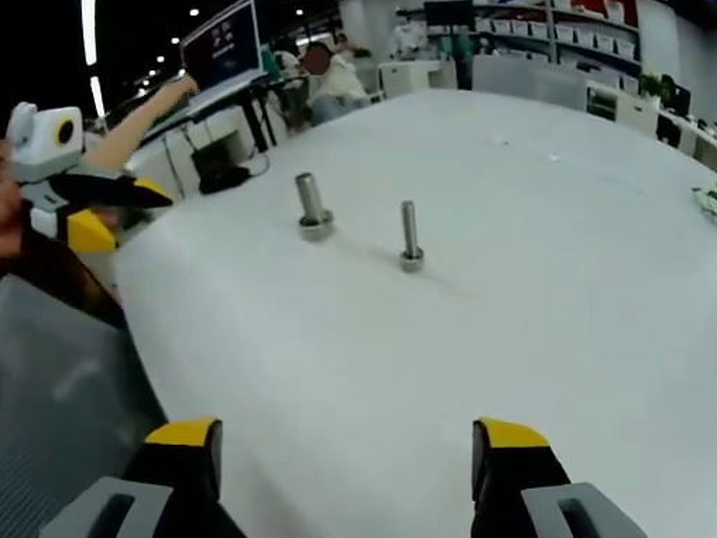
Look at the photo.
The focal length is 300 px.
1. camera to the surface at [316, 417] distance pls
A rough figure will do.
0.17 meters
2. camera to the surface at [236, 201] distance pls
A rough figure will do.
0.45 meters
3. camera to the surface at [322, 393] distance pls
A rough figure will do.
0.18 meters
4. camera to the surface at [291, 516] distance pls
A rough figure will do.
0.12 meters
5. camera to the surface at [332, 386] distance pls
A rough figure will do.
0.18 meters
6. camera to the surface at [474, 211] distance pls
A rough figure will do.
0.30 meters
